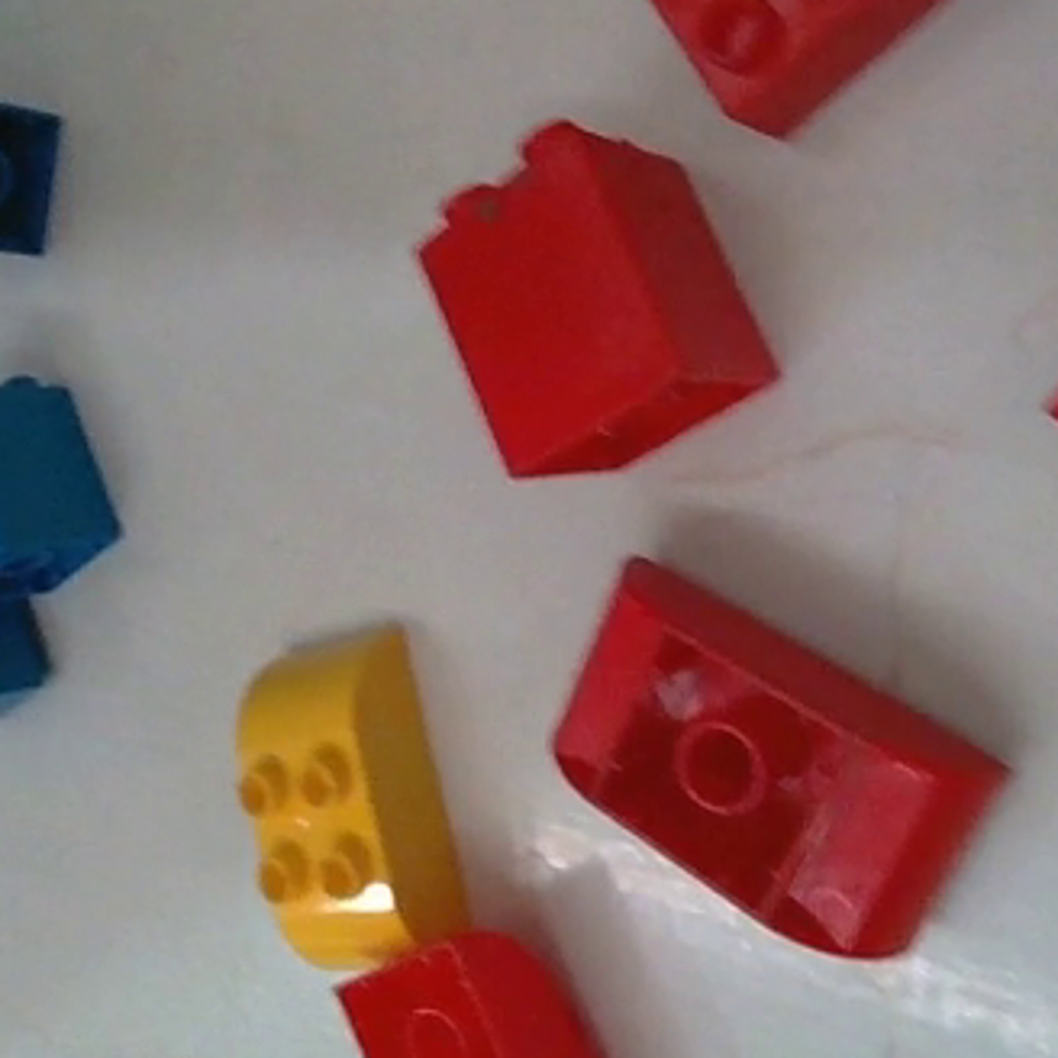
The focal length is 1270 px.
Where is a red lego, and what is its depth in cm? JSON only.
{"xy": [604, 330], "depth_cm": 16.9}
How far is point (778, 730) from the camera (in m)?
0.17
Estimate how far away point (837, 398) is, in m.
0.18
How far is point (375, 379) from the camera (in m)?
0.23
